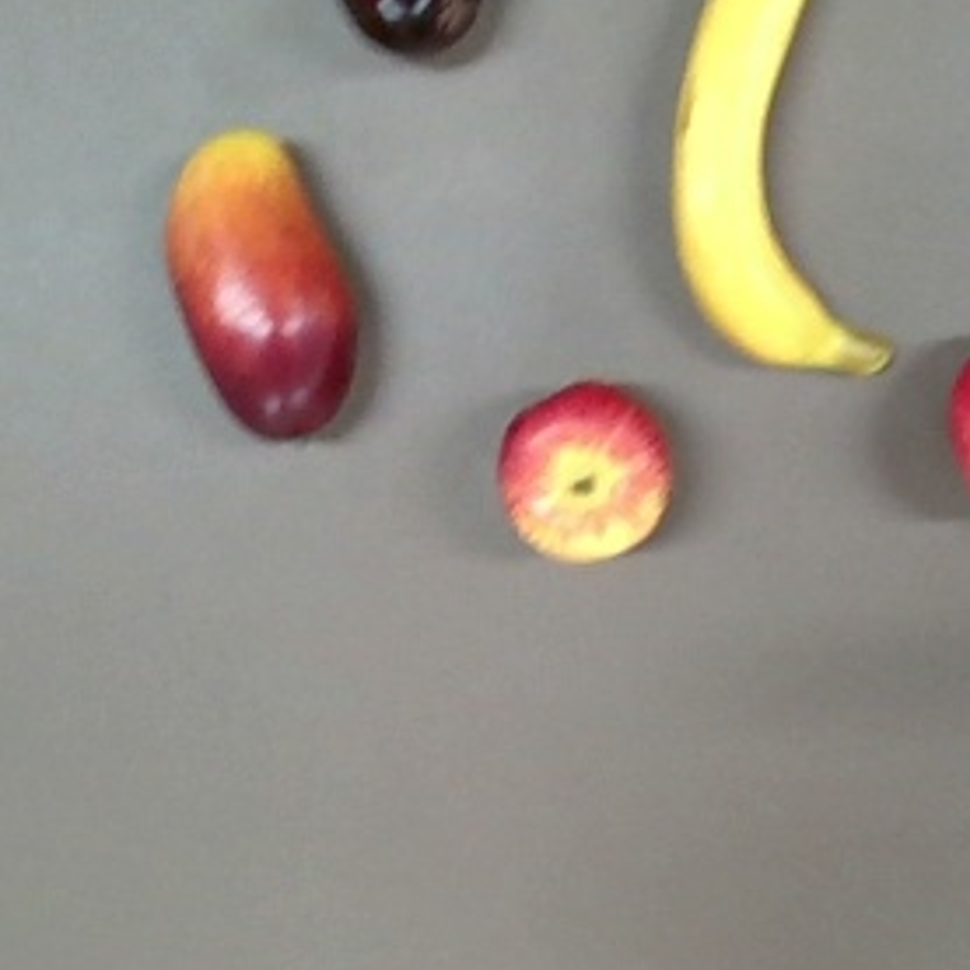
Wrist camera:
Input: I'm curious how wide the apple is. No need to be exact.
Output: around 7 cm
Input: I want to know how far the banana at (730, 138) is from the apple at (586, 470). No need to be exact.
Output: around 14 cm
